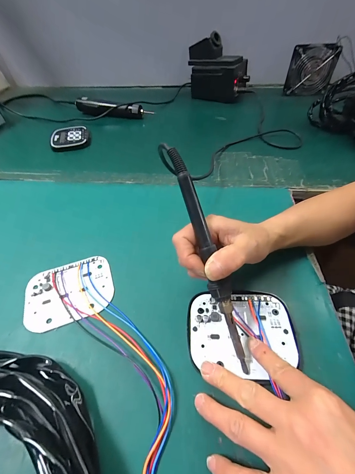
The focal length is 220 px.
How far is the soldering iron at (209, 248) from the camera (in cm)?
20.6
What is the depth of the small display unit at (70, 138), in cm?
54.0
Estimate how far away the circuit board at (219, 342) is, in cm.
23.2
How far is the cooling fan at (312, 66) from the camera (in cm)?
65.0
